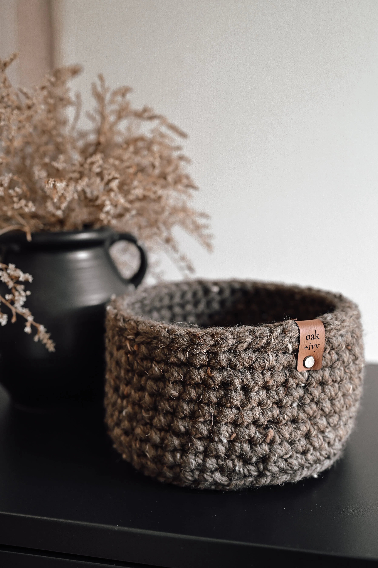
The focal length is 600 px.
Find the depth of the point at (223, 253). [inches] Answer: 30.1
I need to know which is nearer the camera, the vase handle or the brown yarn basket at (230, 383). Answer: brown yarn basket
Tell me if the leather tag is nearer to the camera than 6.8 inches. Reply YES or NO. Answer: NO
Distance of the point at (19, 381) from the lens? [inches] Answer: 21.5
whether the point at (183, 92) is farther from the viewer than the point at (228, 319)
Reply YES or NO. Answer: YES
